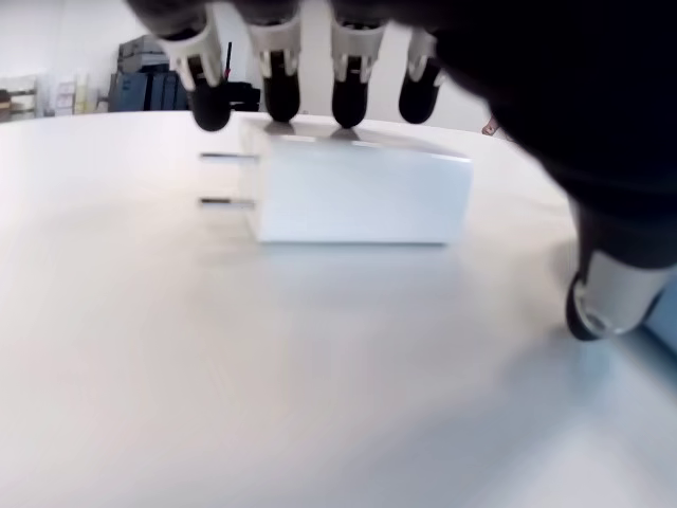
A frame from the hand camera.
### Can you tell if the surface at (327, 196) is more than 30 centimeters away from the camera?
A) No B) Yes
A

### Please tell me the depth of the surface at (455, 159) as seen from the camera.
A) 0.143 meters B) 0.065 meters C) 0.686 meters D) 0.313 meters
A

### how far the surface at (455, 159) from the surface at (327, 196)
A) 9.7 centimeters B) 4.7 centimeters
B

